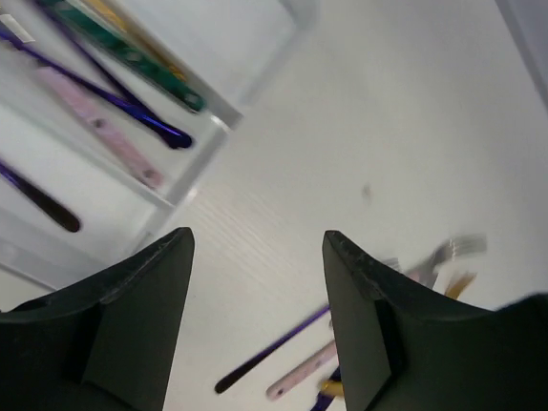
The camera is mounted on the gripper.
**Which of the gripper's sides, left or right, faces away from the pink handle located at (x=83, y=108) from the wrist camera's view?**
Right.

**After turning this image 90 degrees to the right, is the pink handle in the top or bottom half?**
Top.

